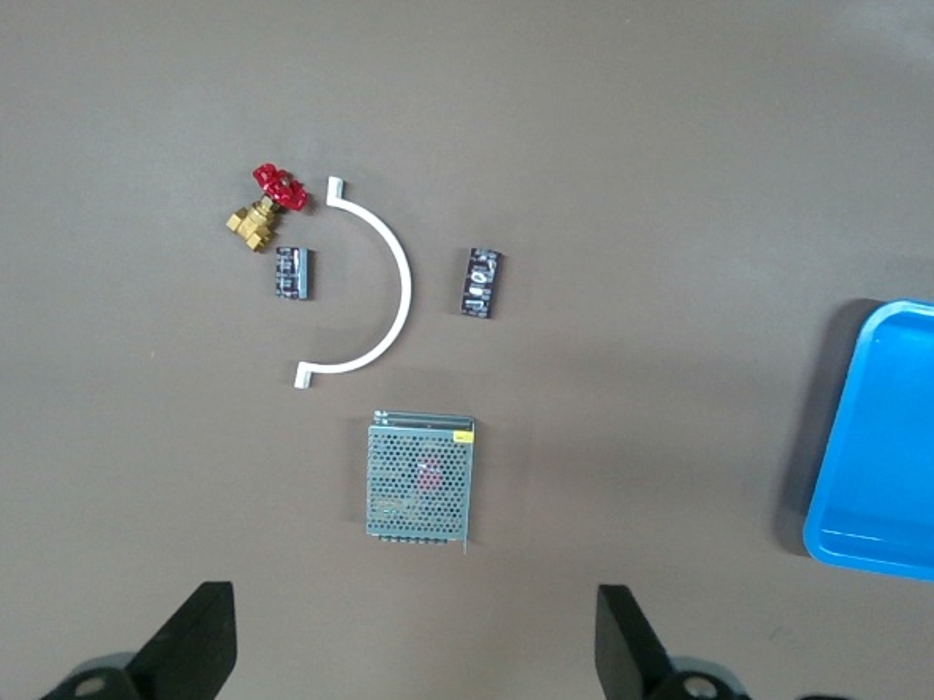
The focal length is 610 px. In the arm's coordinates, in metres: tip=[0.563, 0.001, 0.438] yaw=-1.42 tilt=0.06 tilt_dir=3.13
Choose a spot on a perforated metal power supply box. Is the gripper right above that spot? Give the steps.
Perforated metal power supply box: at (419, 479)
Spot straight below the gripper: (447, 385)
Offset right in the picture ≈ -0.028 m
Offset up in the picture ≈ -0.087 m
Picture right, in the arm's axes = (cos(yaw), sin(yaw)) = (cos(-1.42), sin(-1.42)) = (0.150, -0.989)
Picture up, in the arm's axes = (-sin(yaw), cos(yaw)) = (0.989, 0.150)
Move = offset right × picture right + offset up × picture up = -0.028 × (0.150, -0.989) + (-0.087) × (0.989, 0.150) = (-0.090, 0.015) m
Target = tip + move = (0.563, 0.001) + (-0.090, 0.015) = (0.473, 0.016) m
Length of the move = √((-0.090)² + 0.015²) = 0.091 m
Lined up (within 0.02 m)? 0.091 ≥ 0.02, so no
